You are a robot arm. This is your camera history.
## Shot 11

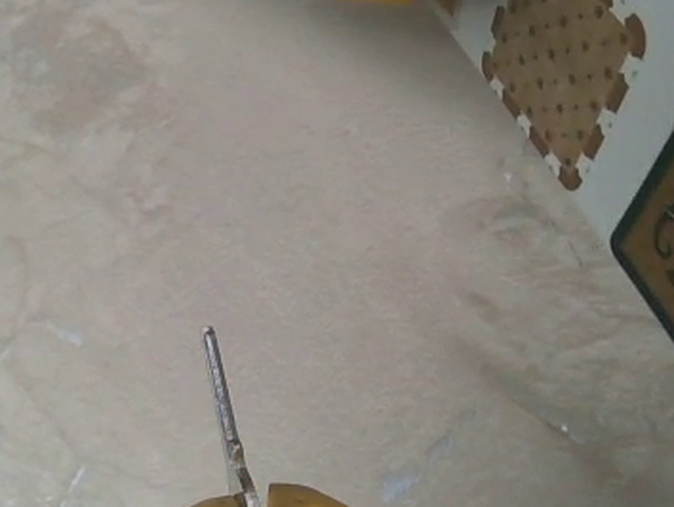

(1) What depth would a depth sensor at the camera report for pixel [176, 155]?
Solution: Pixel [176, 155] sits 21.4 centimeters from the camera.
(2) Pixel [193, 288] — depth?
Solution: Pixel [193, 288] is at a depth of 19.1 centimeters.
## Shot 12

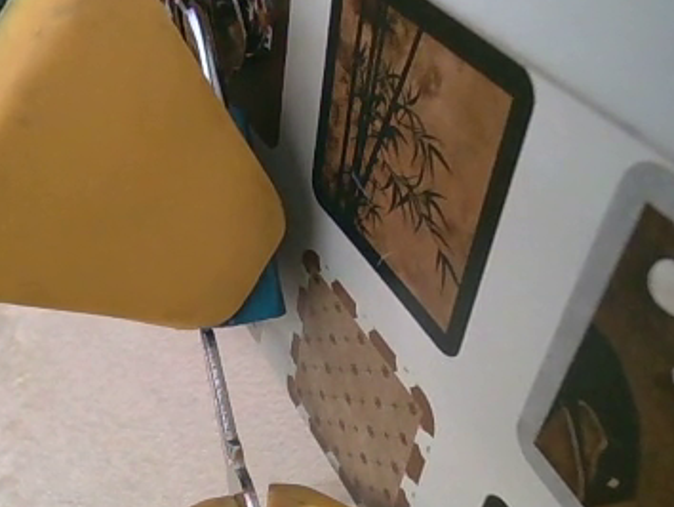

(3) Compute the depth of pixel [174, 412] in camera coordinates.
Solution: Pixel [174, 412] is at a depth of 19.0 centimeters.
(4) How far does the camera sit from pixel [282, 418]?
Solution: The camera is separated from pixel [282, 418] by 18.1 centimeters.
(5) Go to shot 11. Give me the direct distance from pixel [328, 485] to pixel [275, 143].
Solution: Taking depth into account, pixel [328, 485] and pixel [275, 143] are 9.4 centimeters apart.
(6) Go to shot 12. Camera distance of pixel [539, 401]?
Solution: The photo places pixel [539, 401] at a depth of 6.8 centimeters.
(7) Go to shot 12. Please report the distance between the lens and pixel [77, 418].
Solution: In camera coordinates, pixel [77, 418] has a depth of 19.5 centimeters.
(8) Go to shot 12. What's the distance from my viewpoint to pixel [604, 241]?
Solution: The distance between the lens and pixel [604, 241] is 5.6 centimeters.
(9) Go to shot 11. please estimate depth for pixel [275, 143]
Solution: From the lens, pixel [275, 143] is about 20.5 centimeters away.
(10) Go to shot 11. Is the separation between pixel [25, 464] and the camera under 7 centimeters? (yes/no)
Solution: No.
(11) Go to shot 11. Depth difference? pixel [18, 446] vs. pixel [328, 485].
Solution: The depth of pixel [18, 446] exceeds that of pixel [328, 485] by 2.4 centimeters.
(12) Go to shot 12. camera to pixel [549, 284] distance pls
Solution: The estimated depth of pixel [549, 284] from the camera is 6.3 centimeters.
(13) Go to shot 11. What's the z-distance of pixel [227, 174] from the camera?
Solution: Pixel [227, 174] sits 20.5 centimeters from the camera.
